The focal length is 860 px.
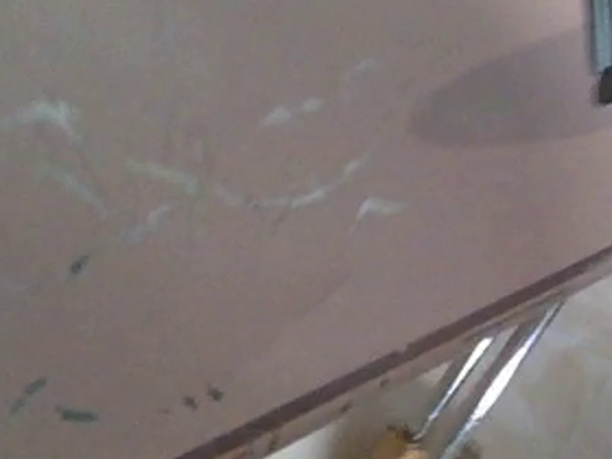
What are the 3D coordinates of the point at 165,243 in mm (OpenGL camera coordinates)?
(-10, -1, -65)

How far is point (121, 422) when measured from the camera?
63mm

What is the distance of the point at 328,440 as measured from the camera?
0.178 metres

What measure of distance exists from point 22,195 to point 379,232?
1.18 inches

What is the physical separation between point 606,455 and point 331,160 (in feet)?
0.629

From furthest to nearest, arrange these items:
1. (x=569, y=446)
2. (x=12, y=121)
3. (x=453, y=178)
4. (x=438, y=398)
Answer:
(x=569, y=446) → (x=438, y=398) → (x=453, y=178) → (x=12, y=121)

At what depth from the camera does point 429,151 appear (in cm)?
8.0

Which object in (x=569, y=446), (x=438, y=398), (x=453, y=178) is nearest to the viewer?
(x=453, y=178)

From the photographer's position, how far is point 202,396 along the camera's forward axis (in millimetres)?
67

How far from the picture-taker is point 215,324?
2.66 inches

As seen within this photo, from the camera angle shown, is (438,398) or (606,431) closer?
(438,398)

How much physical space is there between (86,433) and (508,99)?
0.167 feet

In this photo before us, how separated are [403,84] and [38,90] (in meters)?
0.032

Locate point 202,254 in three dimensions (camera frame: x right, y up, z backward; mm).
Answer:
(-8, -2, -67)

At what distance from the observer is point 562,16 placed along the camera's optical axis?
0.297 ft

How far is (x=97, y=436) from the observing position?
0.062 meters

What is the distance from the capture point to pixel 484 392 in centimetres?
19.9

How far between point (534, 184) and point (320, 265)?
28 millimetres

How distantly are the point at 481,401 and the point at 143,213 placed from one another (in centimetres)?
14.9

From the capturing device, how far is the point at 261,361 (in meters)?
0.070

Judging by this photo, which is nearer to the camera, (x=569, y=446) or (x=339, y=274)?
(x=339, y=274)

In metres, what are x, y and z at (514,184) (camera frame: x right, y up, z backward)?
(0.021, 0.005, -0.086)

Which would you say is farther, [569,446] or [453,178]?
[569,446]
